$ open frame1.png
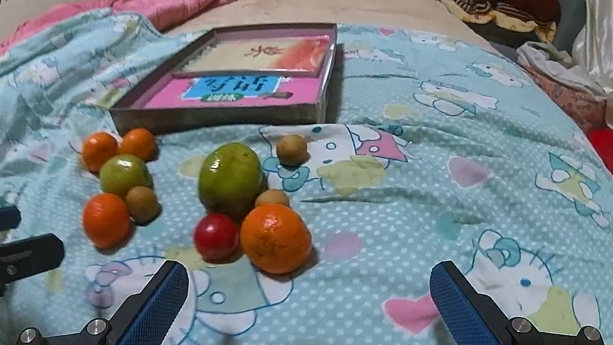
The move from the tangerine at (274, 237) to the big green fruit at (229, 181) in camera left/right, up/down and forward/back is 3.2 centimeters to the left, 2.8 centimeters up and 3.0 centimeters forward.
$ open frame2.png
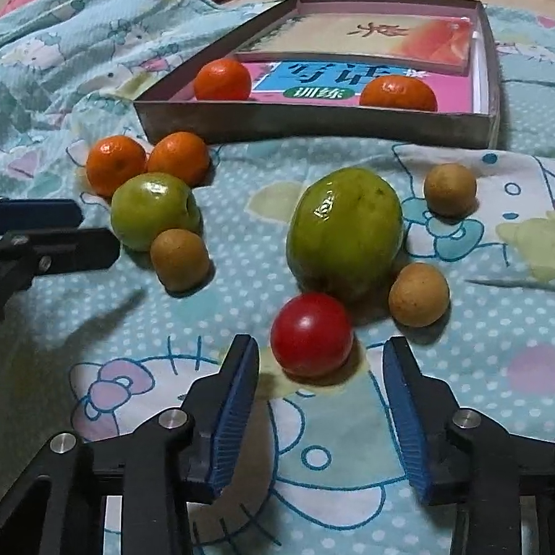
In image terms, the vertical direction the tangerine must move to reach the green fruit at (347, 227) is down.
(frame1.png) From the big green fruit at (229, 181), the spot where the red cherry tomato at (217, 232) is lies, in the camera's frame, 0.5 centimeters to the left, 3.0 centimeters down and 1.3 centimeters back.
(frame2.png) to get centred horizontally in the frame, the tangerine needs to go left.
